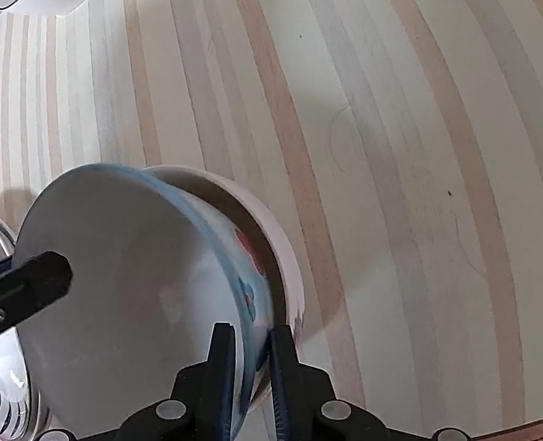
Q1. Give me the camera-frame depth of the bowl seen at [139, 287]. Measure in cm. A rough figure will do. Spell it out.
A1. Sixteen centimetres

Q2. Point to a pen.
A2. Not in frame

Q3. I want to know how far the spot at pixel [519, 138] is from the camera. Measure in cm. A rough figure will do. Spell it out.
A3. Fifteen centimetres

